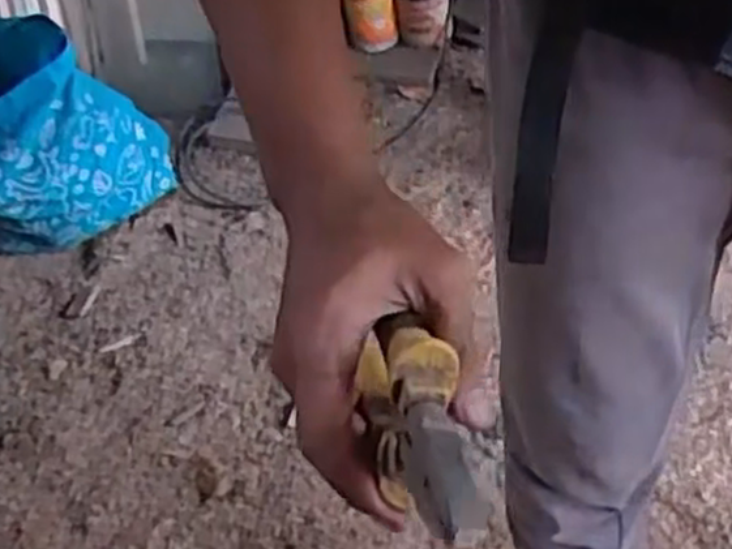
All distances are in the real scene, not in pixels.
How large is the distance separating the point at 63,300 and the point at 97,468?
13.38 inches

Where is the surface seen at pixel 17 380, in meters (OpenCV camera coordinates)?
(-0.492, 0.149, 1.462)

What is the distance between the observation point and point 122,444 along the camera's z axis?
136.6 cm

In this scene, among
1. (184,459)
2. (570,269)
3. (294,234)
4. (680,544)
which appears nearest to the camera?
(294,234)

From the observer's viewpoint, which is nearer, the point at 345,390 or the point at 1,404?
the point at 345,390

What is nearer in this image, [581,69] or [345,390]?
[345,390]

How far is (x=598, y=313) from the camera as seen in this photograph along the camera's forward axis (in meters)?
0.66

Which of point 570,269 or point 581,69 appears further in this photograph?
point 570,269

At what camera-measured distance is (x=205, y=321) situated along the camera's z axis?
1.52m

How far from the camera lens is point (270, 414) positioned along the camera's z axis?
137.0cm

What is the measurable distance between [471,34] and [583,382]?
131.1 centimetres

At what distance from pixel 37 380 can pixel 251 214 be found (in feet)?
1.41

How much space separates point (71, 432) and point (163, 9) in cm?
78.4

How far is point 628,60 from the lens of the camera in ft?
1.81

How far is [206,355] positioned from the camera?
1469mm

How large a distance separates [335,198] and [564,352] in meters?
0.30

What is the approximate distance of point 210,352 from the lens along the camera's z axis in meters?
1.47

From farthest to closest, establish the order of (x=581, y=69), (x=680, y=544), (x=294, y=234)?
(x=680, y=544) > (x=581, y=69) > (x=294, y=234)

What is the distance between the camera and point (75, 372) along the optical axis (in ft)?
4.82

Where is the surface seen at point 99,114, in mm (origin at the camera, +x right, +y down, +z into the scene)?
(-402, -243, 1550)

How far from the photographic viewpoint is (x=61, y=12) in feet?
5.89

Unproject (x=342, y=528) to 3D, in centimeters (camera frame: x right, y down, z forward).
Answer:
(-2.8, 30.8, 124.3)

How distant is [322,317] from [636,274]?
0.32 metres
